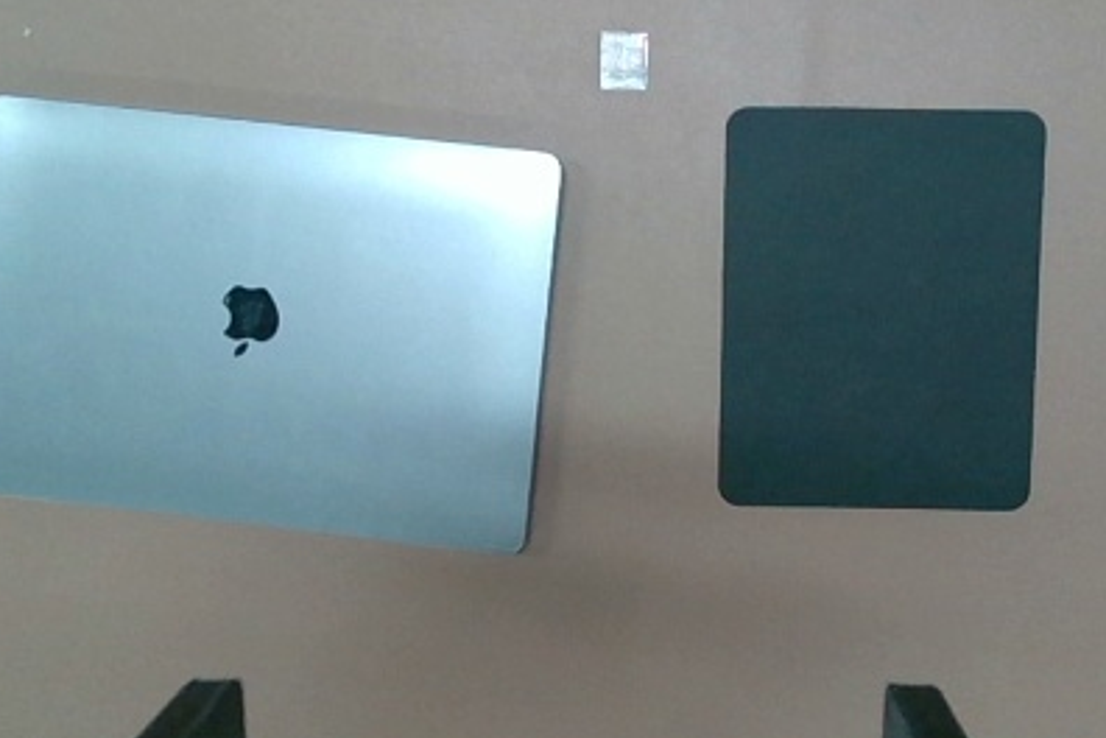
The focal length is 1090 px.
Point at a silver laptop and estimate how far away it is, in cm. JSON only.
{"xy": [244, 322], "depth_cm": 56.1}
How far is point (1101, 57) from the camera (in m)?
0.55
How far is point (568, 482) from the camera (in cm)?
57.4
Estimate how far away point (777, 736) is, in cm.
58.1
